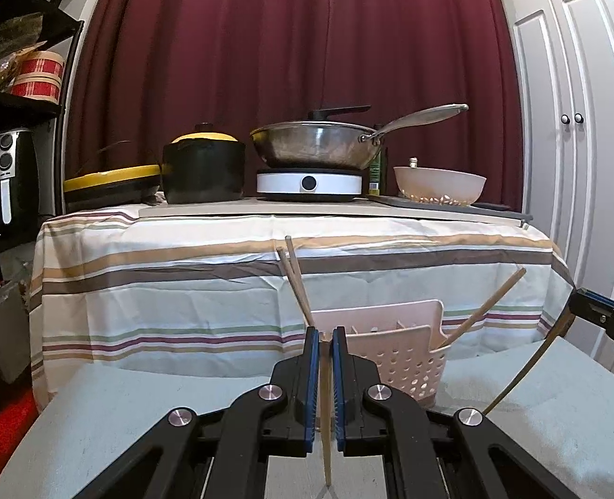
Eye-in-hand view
Is the gap between the camera and the pale pink perforated utensil basket near [413, 351] smaller than 100 millimeters?
No
Estimate, in the real 3D scene, the distance from the pale pink perforated utensil basket near [413, 351] to the black pot near [203, 168]. Measure in mm. Roughly is fine.
Around 569 millimeters
I'd like to know how much farther the black pot near [203, 168] is than the striped-cloth table near [231, 262] from where the camera is. Measure in mm. Roughly is fine.
Around 139 millimeters
The surface at [362, 405] or the white bowl near [438, 184]: which one is nearer the camera?
The surface at [362, 405]
Distance between the white bowl near [438, 184] and the striped-cloth table near [231, 262] please
Measure in mm. Roughly is fine.
Around 450 millimeters
Is the camera more than 300 millimeters away from the wok near [316, 142]?
Yes
